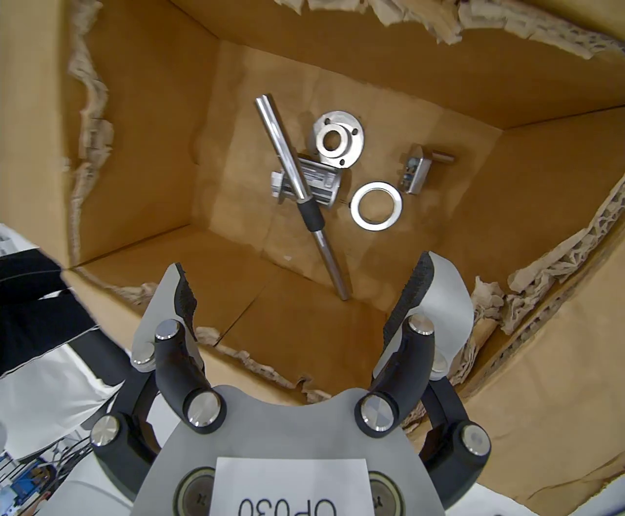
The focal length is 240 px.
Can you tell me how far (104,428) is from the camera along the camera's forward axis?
74 mm

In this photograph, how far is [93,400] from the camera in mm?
883

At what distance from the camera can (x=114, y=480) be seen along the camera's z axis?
2.73 inches

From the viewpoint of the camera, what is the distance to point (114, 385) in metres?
0.901

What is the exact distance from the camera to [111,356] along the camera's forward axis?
0.904 m
